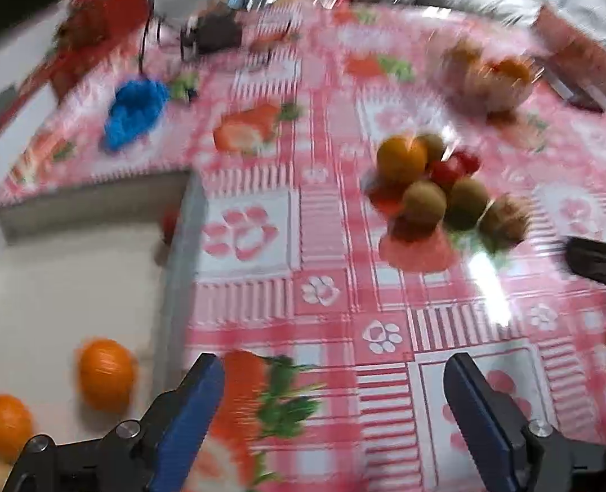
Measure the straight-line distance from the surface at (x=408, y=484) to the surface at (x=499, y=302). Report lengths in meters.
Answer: ~0.111 metres
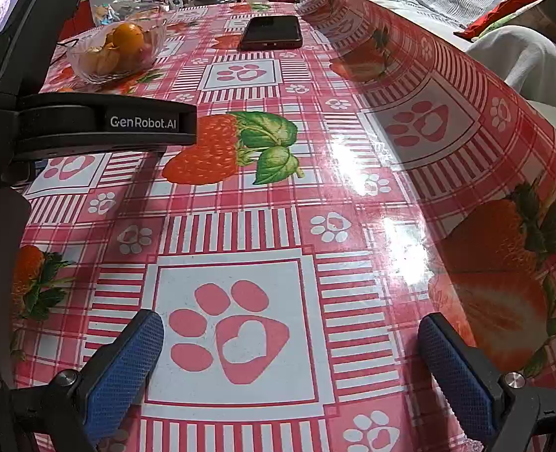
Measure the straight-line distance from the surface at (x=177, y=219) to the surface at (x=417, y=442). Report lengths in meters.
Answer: ~0.149 metres
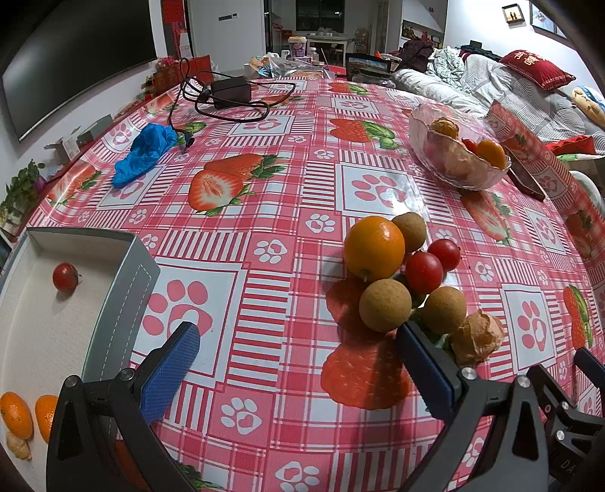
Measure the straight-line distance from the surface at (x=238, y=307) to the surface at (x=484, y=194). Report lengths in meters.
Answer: ~0.265 metres
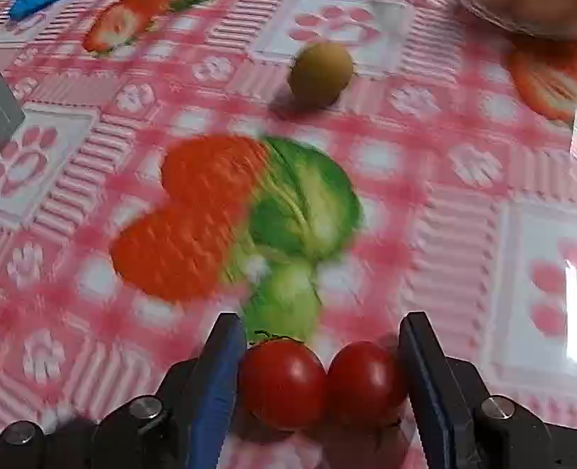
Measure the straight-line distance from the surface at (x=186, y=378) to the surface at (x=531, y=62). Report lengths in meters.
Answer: ~0.207 metres
